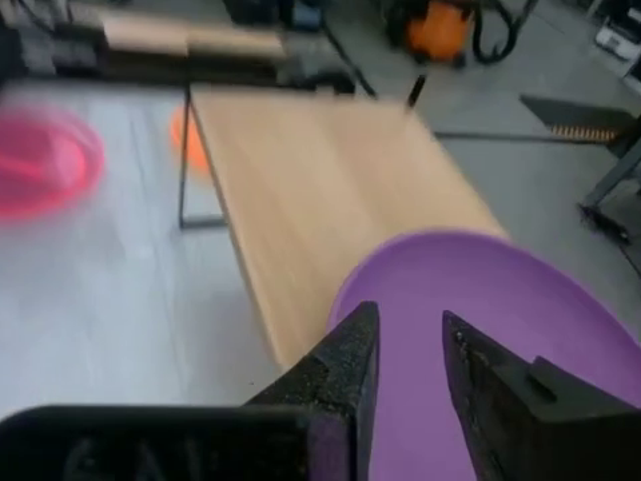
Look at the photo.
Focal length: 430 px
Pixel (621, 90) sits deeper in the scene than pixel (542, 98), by 0.79m.
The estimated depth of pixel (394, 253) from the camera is 0.24m.
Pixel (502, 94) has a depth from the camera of 2.97m.
